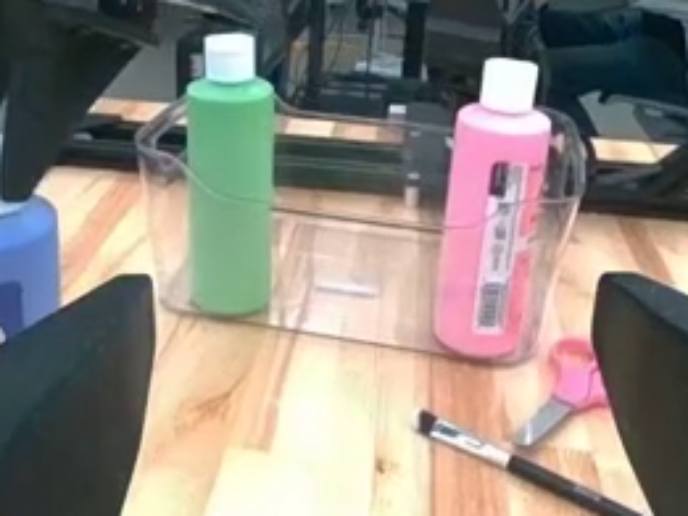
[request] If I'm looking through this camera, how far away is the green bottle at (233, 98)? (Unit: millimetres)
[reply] ~461 mm
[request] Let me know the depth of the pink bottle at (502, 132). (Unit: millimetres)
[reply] ~434 mm
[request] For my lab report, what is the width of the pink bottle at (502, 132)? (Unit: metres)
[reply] ~0.047 m
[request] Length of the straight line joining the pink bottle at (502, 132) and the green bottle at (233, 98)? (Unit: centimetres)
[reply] ~14.3 cm
